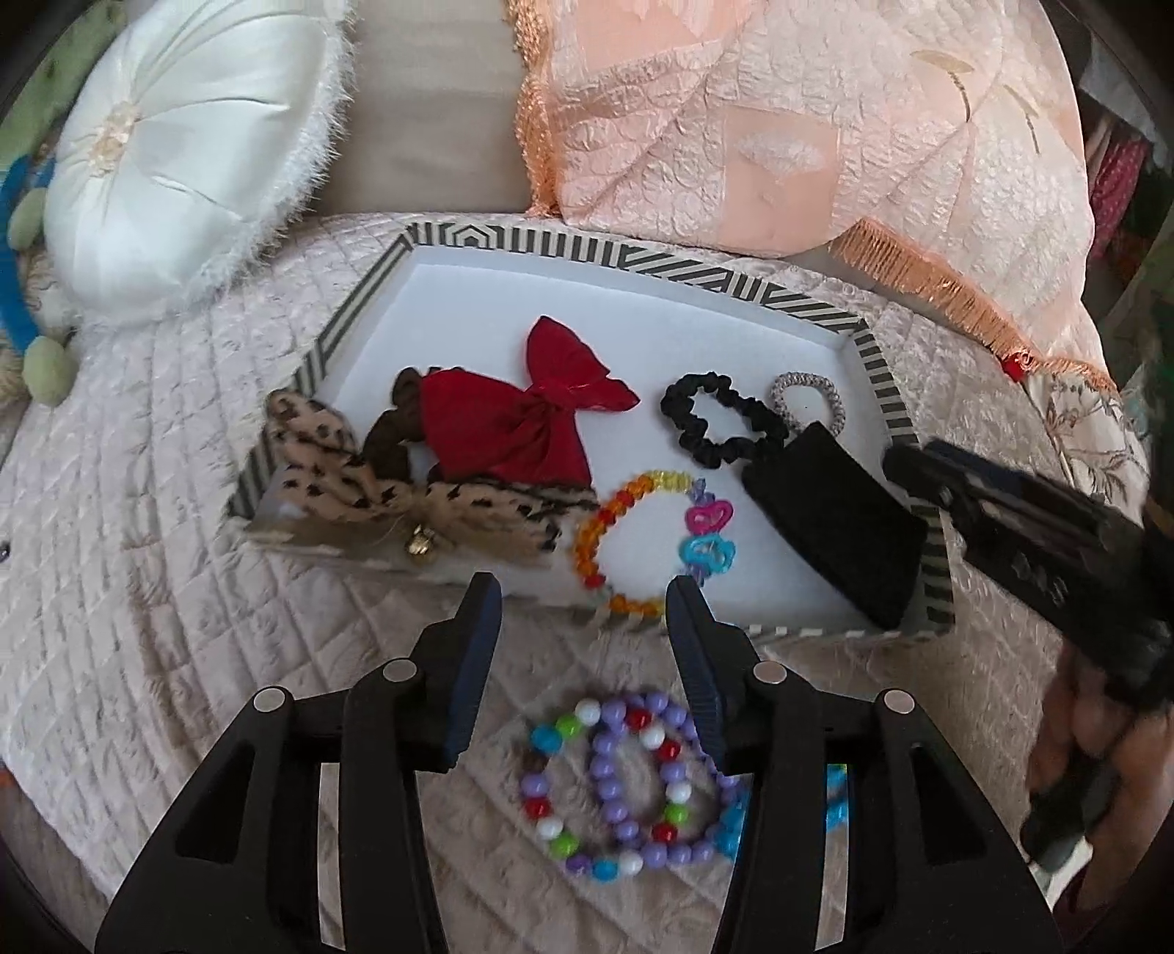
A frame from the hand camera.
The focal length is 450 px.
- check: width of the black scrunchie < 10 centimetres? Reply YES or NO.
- YES
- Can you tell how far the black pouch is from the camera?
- Its depth is about 18.6 centimetres.
